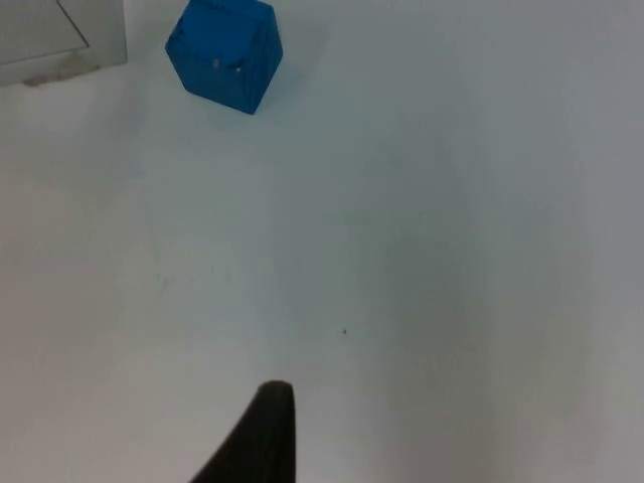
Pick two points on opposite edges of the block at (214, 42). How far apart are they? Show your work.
True size ≈ 7.0 cm
Endpoints: (174, 28), (277, 66)
Size in the image = √((277 − 174)² + (66 − 28)²) = 110 px
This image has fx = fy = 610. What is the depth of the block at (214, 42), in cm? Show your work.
Distance = focal length × true size / size in the image = 610 × 7.0 / 110 = 38.8 cm
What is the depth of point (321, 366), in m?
0.346
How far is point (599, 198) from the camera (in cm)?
36.3
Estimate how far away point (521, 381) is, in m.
0.335
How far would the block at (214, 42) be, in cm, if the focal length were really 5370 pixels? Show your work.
Distance = focal length × true size / size in the image = 5370 × 7.0 / 110 = 341.7 cm
